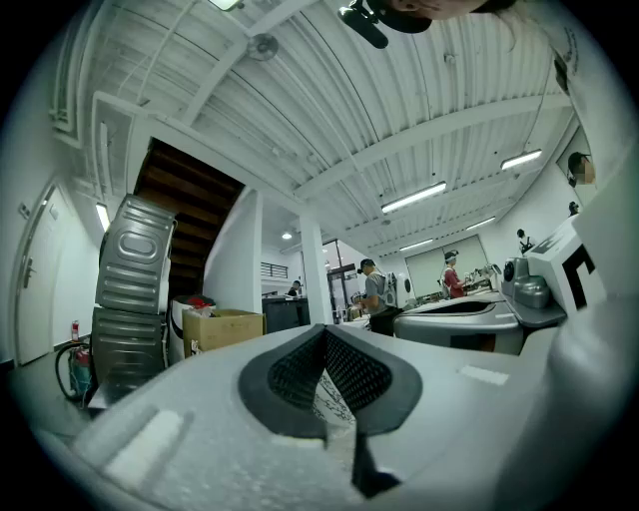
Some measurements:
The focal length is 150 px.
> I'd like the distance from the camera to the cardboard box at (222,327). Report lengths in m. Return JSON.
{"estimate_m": 0.84}
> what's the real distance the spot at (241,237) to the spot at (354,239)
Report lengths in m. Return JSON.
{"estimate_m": 3.01}
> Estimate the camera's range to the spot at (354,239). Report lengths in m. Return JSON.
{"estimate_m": 4.07}
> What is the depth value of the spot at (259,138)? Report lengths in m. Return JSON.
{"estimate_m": 1.34}
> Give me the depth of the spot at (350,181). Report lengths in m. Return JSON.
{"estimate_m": 2.20}
